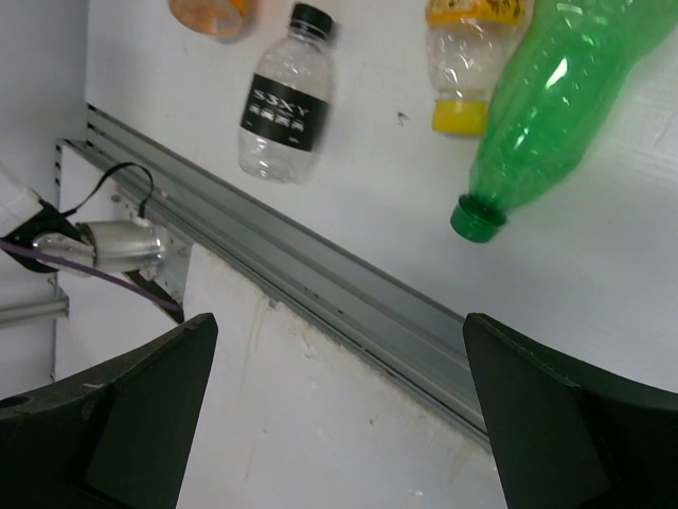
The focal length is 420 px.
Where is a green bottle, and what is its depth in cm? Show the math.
Position in the image: (551, 106)
Edges: (503, 71), (595, 136)
Size in the image = √((595 − 503)² + (136 − 71)²) = 113 px
True size ≈ 5.7 cm
Distance from the camera = focal length × true size / size in the image = 420 × 5.7 / 113 = 21.2 cm
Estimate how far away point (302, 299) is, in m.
0.401
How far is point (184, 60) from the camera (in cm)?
46.5
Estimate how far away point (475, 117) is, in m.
0.243
